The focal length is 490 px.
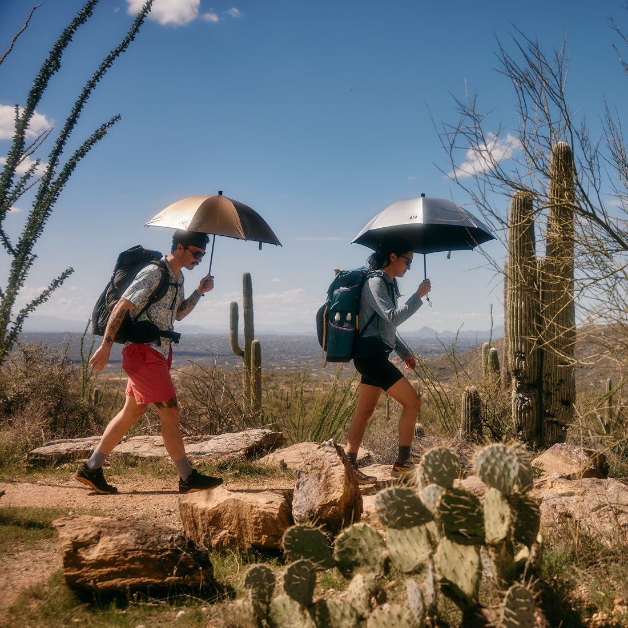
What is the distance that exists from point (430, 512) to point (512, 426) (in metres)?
4.05

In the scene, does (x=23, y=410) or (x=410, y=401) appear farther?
(x=23, y=410)

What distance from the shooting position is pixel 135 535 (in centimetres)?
267

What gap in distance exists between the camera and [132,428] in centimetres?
793

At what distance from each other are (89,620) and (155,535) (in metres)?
0.47

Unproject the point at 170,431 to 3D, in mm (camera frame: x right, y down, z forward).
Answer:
(-1148, 946, 3924)

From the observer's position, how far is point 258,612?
2150mm

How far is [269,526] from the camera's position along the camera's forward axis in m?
3.09

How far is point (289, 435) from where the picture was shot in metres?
7.69

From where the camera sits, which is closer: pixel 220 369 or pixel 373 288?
pixel 373 288

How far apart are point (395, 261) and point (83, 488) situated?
3589 millimetres

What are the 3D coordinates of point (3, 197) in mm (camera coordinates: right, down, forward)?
(-3685, -1380, 5805)

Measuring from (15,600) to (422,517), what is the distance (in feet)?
6.78

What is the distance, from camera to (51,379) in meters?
7.78

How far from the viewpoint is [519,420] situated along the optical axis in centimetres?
547

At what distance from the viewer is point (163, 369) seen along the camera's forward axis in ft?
12.9

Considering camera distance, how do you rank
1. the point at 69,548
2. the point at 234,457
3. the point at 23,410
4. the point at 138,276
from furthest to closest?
the point at 23,410
the point at 234,457
the point at 138,276
the point at 69,548

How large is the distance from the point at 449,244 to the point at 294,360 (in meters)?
48.0

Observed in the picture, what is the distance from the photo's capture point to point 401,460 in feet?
14.4

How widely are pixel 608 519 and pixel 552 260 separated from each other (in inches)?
80.8

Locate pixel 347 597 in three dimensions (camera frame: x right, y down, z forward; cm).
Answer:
(15, 125, 216)

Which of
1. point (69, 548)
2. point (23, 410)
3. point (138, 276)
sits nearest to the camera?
point (69, 548)

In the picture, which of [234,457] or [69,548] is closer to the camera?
[69,548]
